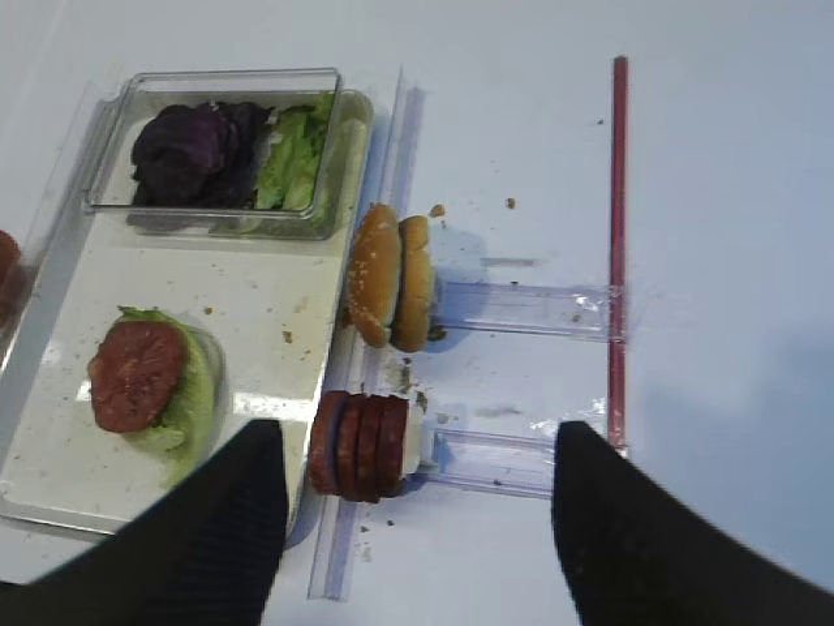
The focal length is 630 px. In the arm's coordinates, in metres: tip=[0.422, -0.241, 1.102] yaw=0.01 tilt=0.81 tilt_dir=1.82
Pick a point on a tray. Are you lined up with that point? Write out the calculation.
Tray: at (262, 294)
Where the gripper would land if it went straight down: (535, 536)
Offset right in the picture ≈ -0.195 m
Offset up in the picture ≈ 0.176 m
Picture right, in the arm's axes = (cos(yaw), sin(yaw)) = (cos(0.01), sin(0.01)) = (1.000, 0.010)
Picture up, in the arm's axes = (-sin(yaw), cos(yaw)) = (-0.010, 1.000)
Move = offset right * picture right + offset up * picture up = -0.195 * (1.000, 0.010) + 0.176 * (-0.010, 1.000) = (-0.197, 0.174) m
Target = tip + move = (0.422, -0.241) + (-0.197, 0.174) = (0.225, -0.067) m
Length of the move = sqrt((-0.197)^2 + 0.174^2) = 0.263 m
Lined up (within 0.02 m)? 0.263 >= 0.02, so no
